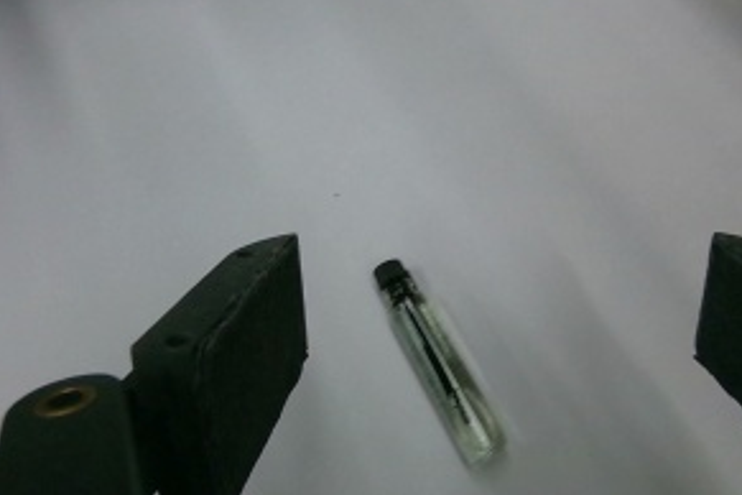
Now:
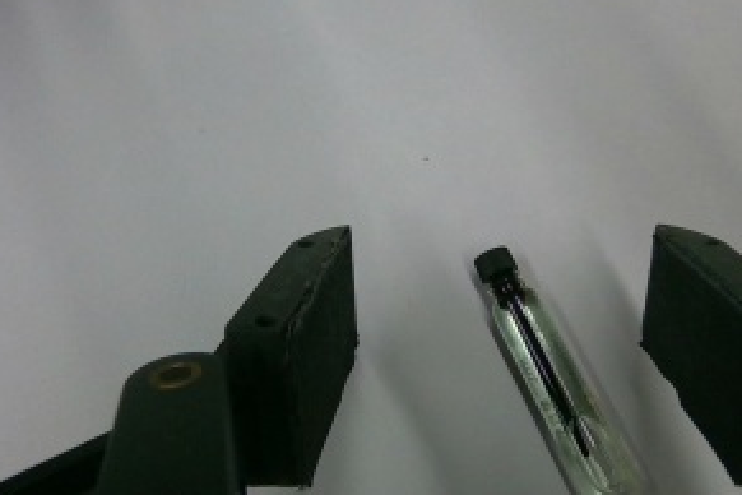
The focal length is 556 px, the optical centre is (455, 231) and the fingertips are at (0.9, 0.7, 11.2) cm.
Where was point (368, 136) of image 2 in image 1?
[285, 177]
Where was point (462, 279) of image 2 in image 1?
[367, 288]
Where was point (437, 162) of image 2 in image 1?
[346, 197]
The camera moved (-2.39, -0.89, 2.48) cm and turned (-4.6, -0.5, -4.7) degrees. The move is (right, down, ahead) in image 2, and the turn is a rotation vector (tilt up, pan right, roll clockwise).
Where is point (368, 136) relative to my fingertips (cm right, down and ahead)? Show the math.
Match in image 1: (285, 177)
Lens distortion: small
Corrected for the turn = (285, 177) rotated by (4.6, 0.5, 4.7) degrees = (295, 118)
Shift in x = 295 - 368 = -73 px
Pixels from centre = 295 - 455 = -160 px
Depth = (focal length * move right - pixels from centre * move ahead) / shift = (556 * (-2.39) - (-160) * 2.48) / (-73) = (-1328.84 - (-396.8)) / (-73) = -932.04 / (-73) = 12.8 cm
Right of the camera = (x - centre x) * depth / focal length = (368 - 455) * 12.8 / 556 = -2.0 cm
Down from the camera = (y - centre y) * depth / focal length = (136 - 231) * 12.8 / 556 = -2.2 cm
Offset = (right, down, depth) - fingertips = (-2.0, -2.2, 12.8) - (0.9, 0.7, 11.2) = (-2.9, -2.9, 1.6) cm
Between the fingers? no
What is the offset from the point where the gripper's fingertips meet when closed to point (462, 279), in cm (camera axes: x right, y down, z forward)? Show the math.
Match in image 1: (367, 288)
Lens distortion: small
Corrected for the turn = (367, 288) rotated by (4.6, 0.5, 4.7) degrees = (370, 236)
Shift in x = 370 - 462 = -92 px
Pixels from centre = 370 - 455 = -85 px
Depth = (focal length * move right - pixels from centre * move ahead) / shift = (556 * (-2.39) - (-85) * 2.48) / (-92) = (-1328.84 - (-210.8)) / (-92) = -1118.04 / (-92) = 12.2 cm
Right of the camera = (x - centre x) * depth / focal length = (462 - 455) * 12.2 / 556 = 0.2 cm
Down from the camera = (y - centre y) * depth / focal length = (279 - 231) * 12.2 / 556 = 1.1 cm
Offset = (right, down, depth) - fingertips = (0.2, 1.1, 12.2) - (0.9, 0.7, 11.2) = (-0.7, 0.4, 1.0) cm
Between the fingers? maybe
